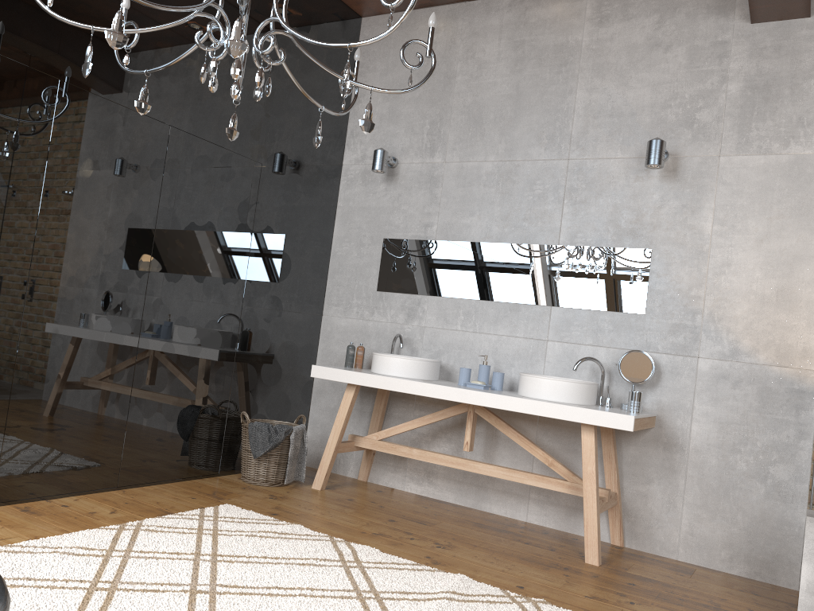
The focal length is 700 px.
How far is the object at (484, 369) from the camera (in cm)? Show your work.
Edges: (485, 354), (483, 384)
Real span ≈ 18.1 cm
Span in the image = √((485 − 483)² + (384 − 354)²) = 30 px
Distance from the camera = focal length × real span / span in the image = 700 × 18.1 / 30 = 422.3 cm
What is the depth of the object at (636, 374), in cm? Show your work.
Edges: (625, 352), (639, 412)
Real span ≈ 34.3 cm
Span in the image = √((639 − 625)² + (412 − 352)²) = 62 px
Distance from the camera = focal length × real span / span in the image = 700 × 34.3 / 62 = 387.3 cm
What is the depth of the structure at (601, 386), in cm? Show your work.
Edges: (574, 363), (605, 404)
Real span ≈ 29.0 cm
Span in the image = √((605 − 574)² + (404 − 363)²) = 51 px
Distance from the camera = focal length × real span / span in the image = 700 × 29.0 / 51 = 398.0 cm
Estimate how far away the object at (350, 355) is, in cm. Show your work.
Edges: (352, 342), (348, 368)
Real span ≈ 17.6 cm
Span in the image = √((352 − 348)² + (368 − 342)²) = 26 px
Distance from the camera = focal length × real span / span in the image = 700 × 17.6 / 26 = 473.8 cm
